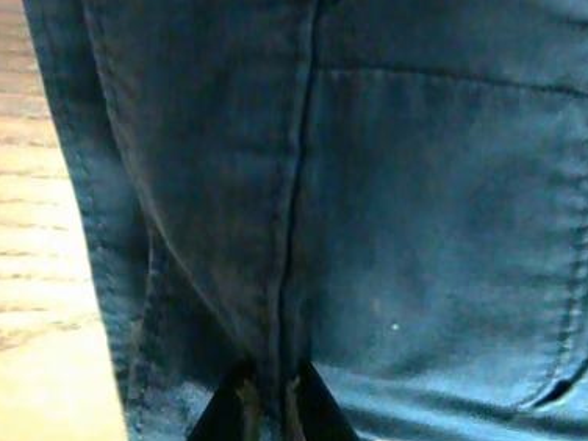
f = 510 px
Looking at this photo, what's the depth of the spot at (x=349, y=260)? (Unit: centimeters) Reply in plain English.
Close to 13.6 cm.

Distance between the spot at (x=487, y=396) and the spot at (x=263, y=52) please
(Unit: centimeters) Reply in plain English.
I get 12.2 cm.

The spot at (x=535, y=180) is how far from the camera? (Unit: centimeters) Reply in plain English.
That's 13.7 cm.

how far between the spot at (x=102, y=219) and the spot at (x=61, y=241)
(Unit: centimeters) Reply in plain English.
The distance is about 1.2 cm.

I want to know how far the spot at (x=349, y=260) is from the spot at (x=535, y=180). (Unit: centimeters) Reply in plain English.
Somewhere around 5.4 cm.

